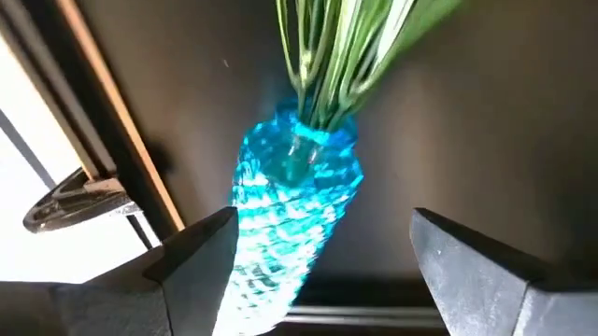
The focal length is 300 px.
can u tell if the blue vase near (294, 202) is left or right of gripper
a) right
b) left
b
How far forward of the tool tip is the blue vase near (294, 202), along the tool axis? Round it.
1cm
